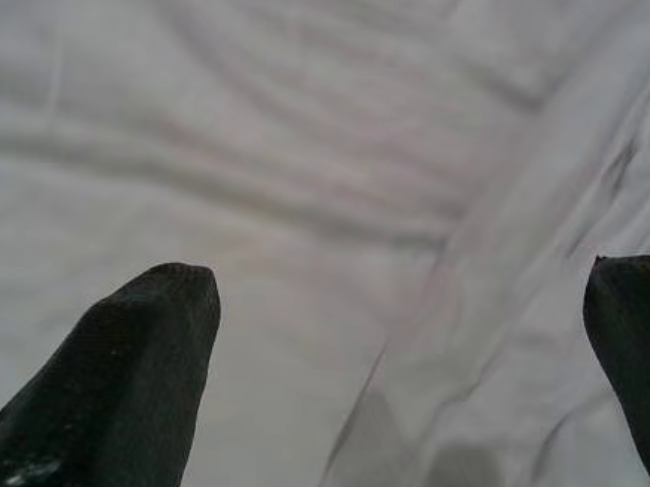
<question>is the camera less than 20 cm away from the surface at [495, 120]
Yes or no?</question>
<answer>no</answer>
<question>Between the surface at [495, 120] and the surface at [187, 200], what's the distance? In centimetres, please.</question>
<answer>13.5 cm</answer>
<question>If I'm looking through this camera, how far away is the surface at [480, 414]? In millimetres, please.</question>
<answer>185 mm</answer>
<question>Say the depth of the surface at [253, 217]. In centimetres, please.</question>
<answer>22.8 cm</answer>
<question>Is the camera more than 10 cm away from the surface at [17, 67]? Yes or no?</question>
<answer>yes</answer>
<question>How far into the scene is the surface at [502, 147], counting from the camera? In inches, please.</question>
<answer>9.8 in</answer>
